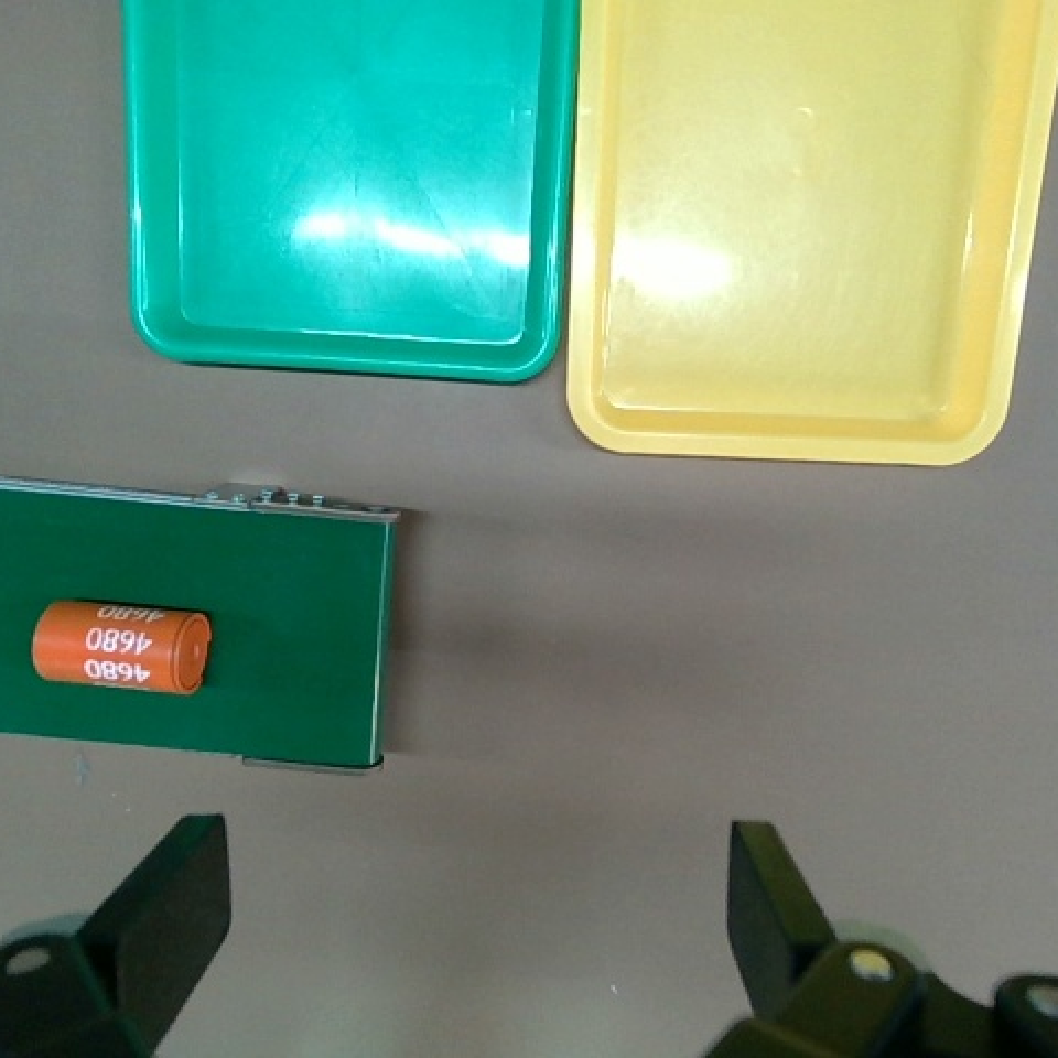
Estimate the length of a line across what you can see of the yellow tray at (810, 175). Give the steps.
Real size ≈ 26.5 cm
Edges: (573, 216), (1031, 234)
Size in pixels = √((1031 − 573)² + (234 − 216)²) = 458 px
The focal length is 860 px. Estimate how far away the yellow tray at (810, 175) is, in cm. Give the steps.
Depth = focal length × real size ÷ size in pixels = 860 × 26.5 ÷ 458 = 49.8 cm
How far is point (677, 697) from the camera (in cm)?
57.0
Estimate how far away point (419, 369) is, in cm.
51.0
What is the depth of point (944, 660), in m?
0.564
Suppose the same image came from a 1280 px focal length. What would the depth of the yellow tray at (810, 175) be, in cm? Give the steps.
Depth = focal length × real size ÷ size in pixels = 1280 × 26.5 ÷ 458 = 74.1 cm
